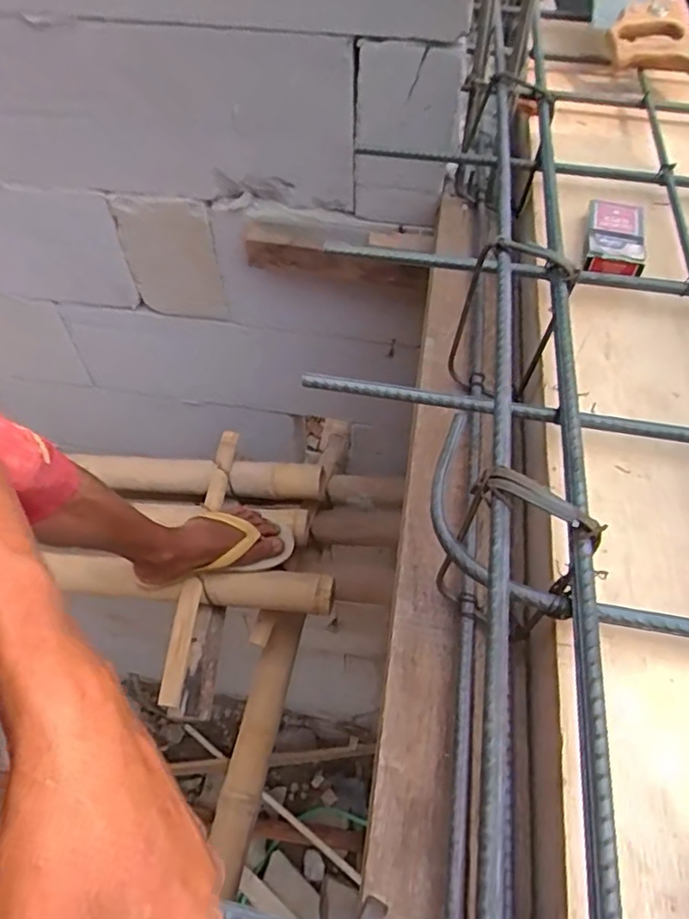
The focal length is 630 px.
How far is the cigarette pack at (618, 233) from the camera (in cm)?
56.6
